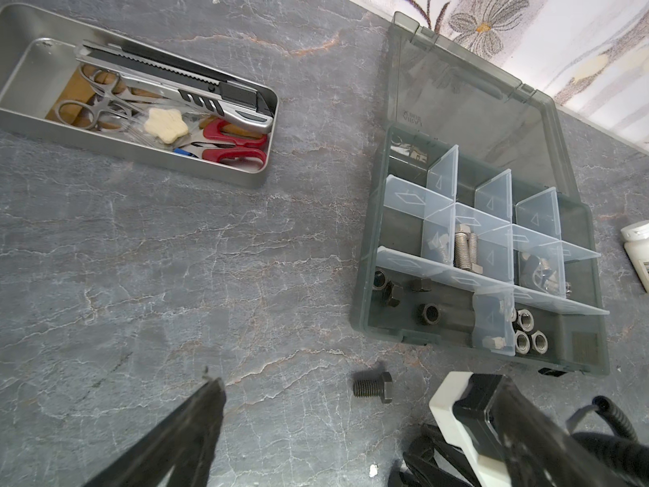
How much distance separates the camera from the point at (315, 194) (millimeters)? Answer: 277 mm
The steel tray @ (109, 148) is how far from the camera (millimeters)? Answer: 233 mm
What's the distance to the grey marbled desk @ (171, 274) from the camera position (millimeters)? Answer: 232 mm
Distance of the point at (352, 442) from the lens (millimeters)? Answer: 233 mm
Which has the lower depth value, the point at (439, 42) or the point at (346, 449)? Answer: the point at (346, 449)
i need the depth for the point at (343, 398)
Report lengths in millimeters. Answer: 240 mm
Say whether the point at (325, 319) is located less than 100 mm from the camera that shot this. Answer: no
